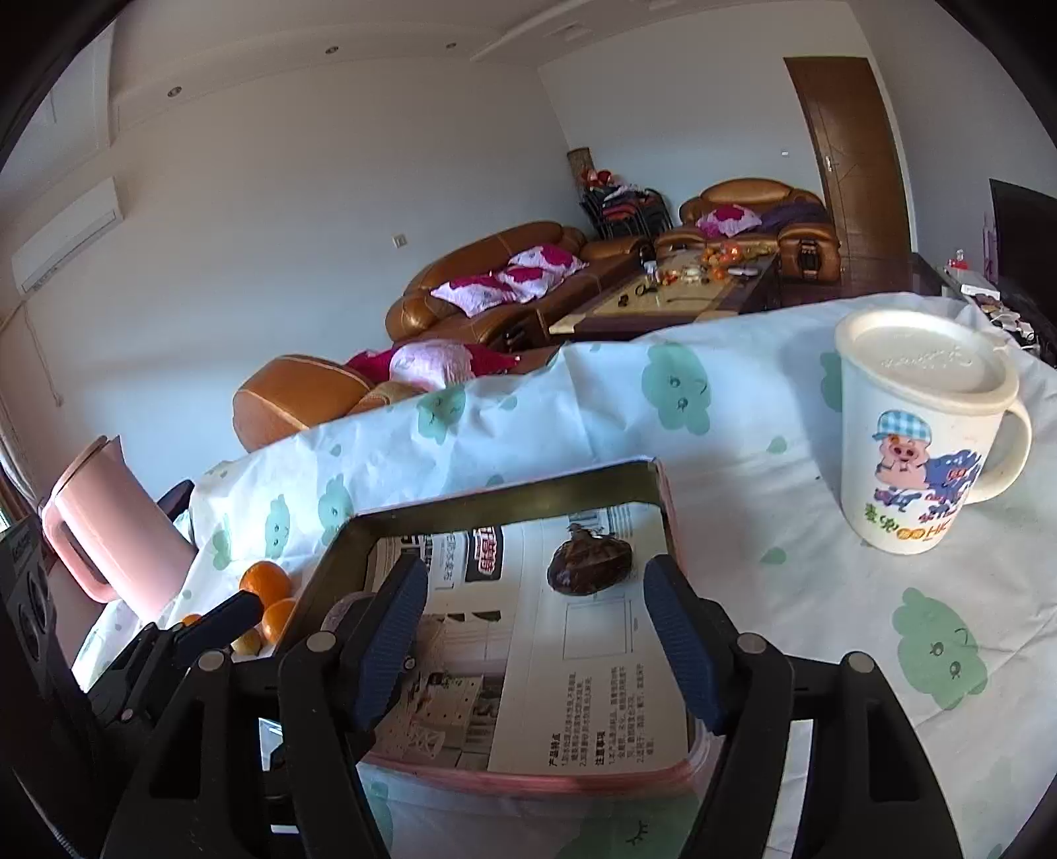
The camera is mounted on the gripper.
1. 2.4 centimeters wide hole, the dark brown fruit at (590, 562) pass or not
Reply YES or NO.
NO
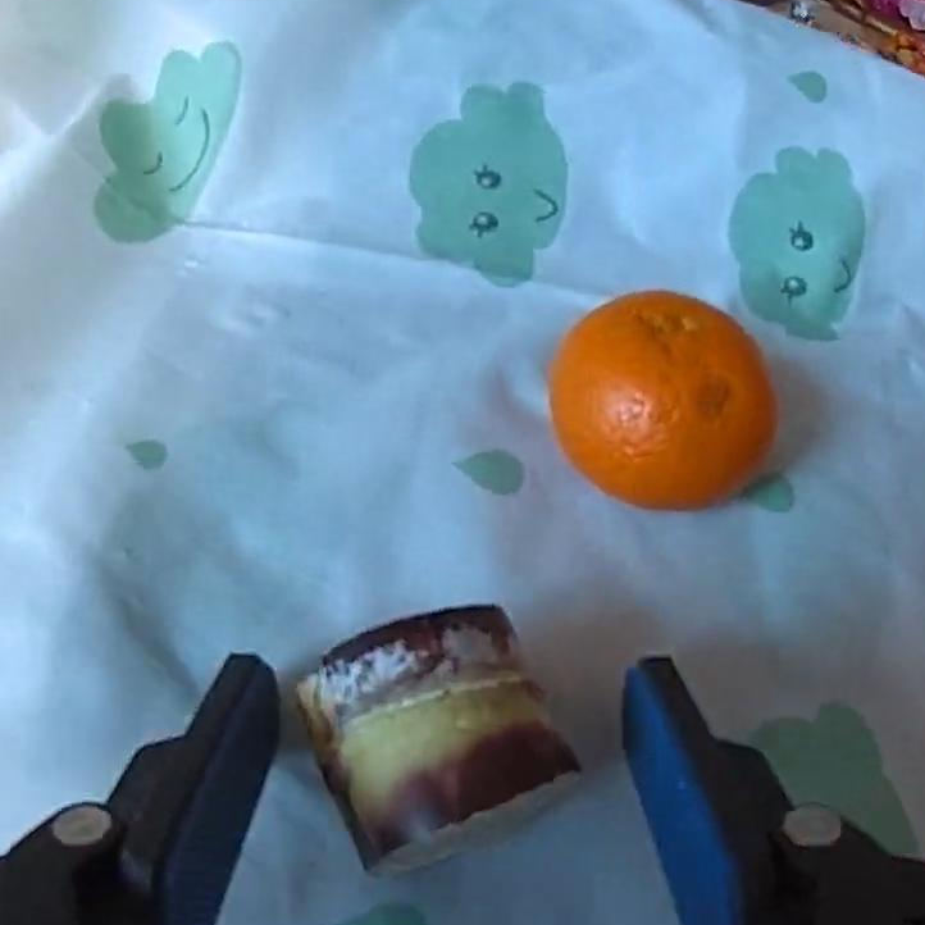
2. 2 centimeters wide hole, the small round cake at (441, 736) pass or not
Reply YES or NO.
NO
